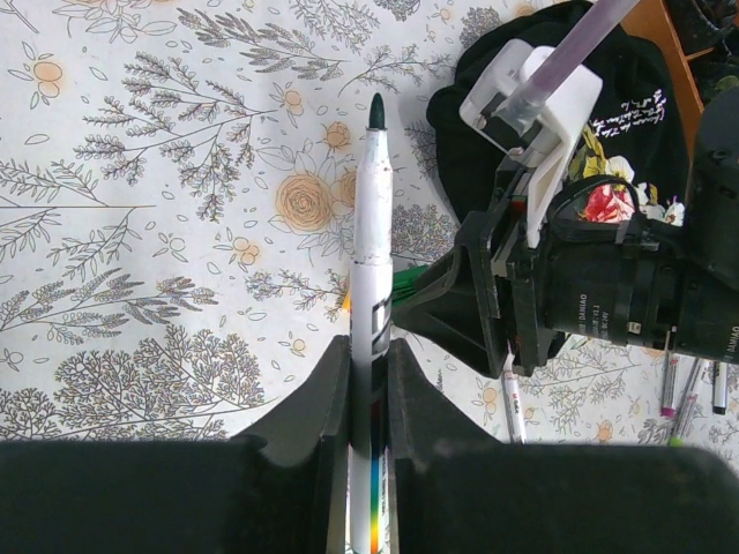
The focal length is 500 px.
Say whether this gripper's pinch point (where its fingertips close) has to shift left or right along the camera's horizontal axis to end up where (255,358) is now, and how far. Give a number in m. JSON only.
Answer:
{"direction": "left", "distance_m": 0.069}

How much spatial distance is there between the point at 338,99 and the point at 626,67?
10.36 inches

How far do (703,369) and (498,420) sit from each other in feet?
0.87

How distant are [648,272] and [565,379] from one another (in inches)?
8.91

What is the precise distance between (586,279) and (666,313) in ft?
0.12

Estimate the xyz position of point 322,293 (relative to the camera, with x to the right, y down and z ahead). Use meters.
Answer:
(-0.030, 0.011, 0.326)

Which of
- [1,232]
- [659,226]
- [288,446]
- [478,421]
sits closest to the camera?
[288,446]

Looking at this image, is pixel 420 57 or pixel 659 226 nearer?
pixel 659 226

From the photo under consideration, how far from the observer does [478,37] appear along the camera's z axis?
16.48 inches

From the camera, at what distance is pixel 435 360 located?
0.36 metres

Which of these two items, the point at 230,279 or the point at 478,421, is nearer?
the point at 230,279

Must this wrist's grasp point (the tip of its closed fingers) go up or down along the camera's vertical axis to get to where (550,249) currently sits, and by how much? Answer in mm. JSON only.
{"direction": "up", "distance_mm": 34}

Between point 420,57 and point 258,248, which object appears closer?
point 258,248

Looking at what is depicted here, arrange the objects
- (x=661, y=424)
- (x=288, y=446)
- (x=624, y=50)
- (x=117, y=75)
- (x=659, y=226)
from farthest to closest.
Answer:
(x=661, y=424), (x=624, y=50), (x=117, y=75), (x=659, y=226), (x=288, y=446)

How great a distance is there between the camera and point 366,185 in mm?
107

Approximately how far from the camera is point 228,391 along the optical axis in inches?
11.50

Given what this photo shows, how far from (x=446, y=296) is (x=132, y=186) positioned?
18.8cm

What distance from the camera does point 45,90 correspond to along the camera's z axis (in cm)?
27.0

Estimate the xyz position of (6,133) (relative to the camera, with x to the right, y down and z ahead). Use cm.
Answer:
(-18.8, -7.5, 25.9)

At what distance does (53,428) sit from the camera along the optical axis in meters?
0.25

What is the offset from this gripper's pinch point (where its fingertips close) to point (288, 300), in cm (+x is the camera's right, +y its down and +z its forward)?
(-5.1, -0.6, 16.6)

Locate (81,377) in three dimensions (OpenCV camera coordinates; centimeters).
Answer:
(-15.0, 5.3, 26.0)

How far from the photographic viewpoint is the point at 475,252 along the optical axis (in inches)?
8.81

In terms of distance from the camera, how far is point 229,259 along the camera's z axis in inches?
11.90

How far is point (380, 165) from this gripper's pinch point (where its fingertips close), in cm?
6.1

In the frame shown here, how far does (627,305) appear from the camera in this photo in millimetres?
214

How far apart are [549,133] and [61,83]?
0.26 m
